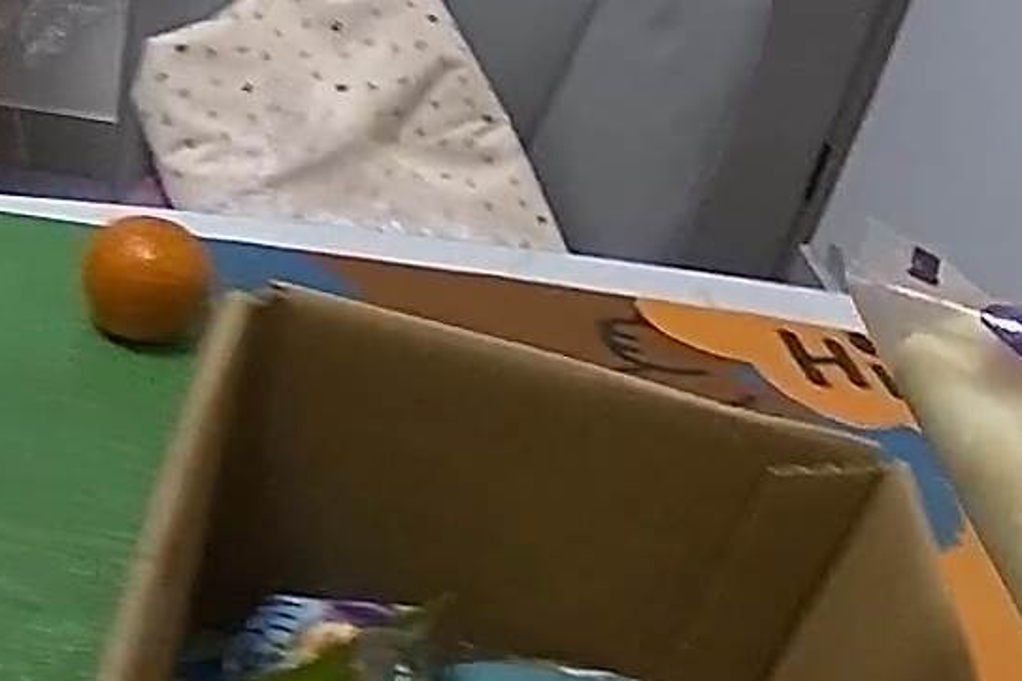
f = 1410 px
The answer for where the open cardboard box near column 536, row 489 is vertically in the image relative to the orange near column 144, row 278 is down.
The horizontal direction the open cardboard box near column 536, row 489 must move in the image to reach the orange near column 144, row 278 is left.
